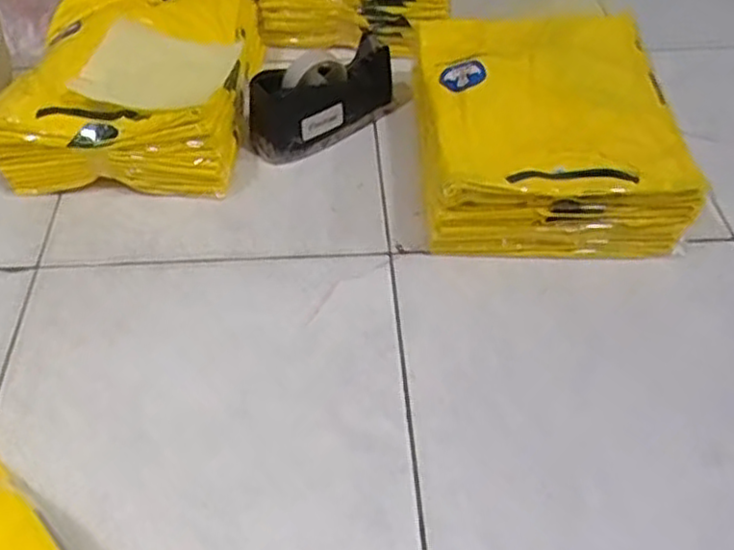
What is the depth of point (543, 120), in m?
0.795
